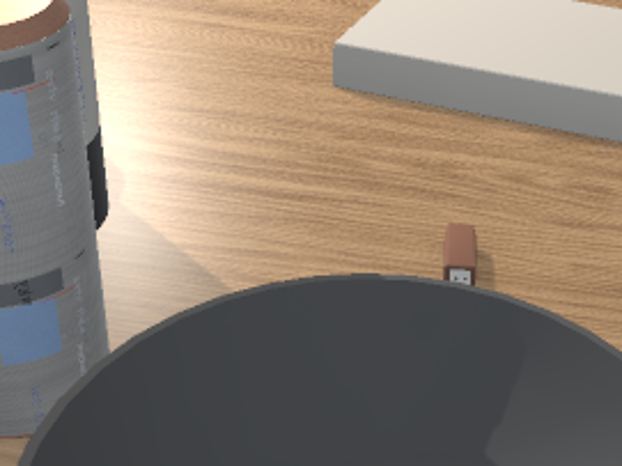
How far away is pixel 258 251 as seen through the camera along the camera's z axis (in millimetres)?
421

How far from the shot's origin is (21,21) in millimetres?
268

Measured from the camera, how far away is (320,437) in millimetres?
312

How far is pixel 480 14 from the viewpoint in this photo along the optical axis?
0.587 m

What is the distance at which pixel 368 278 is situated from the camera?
0.314 metres

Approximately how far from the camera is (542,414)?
0.297m
